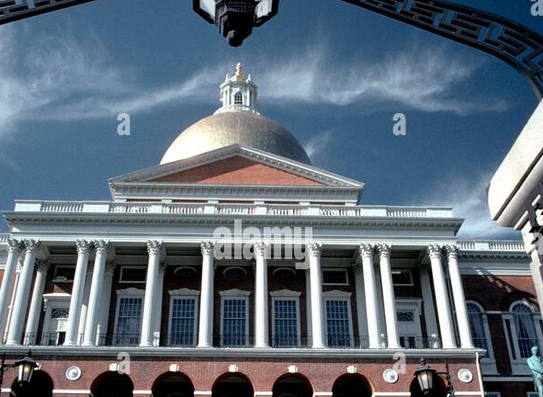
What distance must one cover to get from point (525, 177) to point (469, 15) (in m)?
1.19

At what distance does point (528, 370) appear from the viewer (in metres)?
34.0

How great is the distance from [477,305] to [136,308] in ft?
66.3

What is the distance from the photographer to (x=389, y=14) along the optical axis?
14.8ft

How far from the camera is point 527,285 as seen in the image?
36.9m

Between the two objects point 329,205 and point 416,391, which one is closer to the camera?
point 416,391

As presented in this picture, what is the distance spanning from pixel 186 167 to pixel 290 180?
692 centimetres

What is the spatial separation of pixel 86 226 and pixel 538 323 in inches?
1048

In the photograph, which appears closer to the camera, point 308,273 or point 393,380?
point 393,380

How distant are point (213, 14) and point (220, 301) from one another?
31876mm

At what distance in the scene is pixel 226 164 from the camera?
42.1 metres

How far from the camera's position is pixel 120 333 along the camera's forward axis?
33.3 m

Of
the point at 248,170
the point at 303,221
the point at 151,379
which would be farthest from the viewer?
the point at 248,170

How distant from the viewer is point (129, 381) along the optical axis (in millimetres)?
30167

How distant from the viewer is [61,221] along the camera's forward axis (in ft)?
111

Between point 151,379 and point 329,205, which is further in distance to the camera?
point 329,205

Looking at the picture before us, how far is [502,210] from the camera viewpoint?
446 centimetres

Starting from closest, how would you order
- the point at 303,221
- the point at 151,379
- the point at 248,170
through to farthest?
the point at 151,379 < the point at 303,221 < the point at 248,170

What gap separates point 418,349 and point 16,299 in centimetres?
2131

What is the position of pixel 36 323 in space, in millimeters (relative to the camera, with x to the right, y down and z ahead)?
(-12772, 6761, 32682)

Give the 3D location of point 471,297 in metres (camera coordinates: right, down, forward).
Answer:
(12.08, 6.01, 36.98)

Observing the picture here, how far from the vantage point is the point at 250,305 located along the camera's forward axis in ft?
114

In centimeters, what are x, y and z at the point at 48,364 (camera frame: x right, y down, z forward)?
(-1082, 801, 2888)
